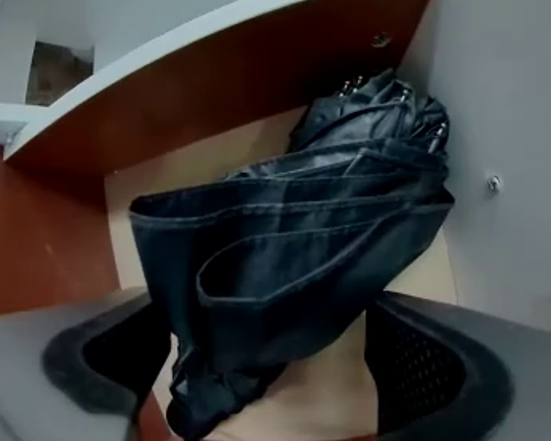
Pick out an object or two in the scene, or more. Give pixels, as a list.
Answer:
- folded dark umbrella (301, 224)

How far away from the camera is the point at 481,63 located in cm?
7.1

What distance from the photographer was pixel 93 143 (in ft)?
0.45

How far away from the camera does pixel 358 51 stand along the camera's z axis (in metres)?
0.12

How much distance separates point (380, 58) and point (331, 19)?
0.195ft

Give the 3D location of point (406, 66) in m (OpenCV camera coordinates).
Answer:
(0.089, -0.099, 0.129)

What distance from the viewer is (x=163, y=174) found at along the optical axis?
0.20 meters

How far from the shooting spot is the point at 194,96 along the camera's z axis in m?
0.12

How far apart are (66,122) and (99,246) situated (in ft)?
0.43

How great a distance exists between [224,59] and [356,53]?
3.13 inches

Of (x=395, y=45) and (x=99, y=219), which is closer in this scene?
(x=395, y=45)

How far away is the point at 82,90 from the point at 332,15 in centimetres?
12.9

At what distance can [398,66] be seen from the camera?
0.14 m

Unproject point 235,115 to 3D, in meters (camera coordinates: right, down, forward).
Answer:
(-0.029, -0.075, 0.163)

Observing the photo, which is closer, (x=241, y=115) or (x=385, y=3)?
(x=385, y=3)

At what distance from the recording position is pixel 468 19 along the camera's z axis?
63 mm

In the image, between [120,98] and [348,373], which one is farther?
[348,373]

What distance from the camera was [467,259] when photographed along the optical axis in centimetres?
14.1
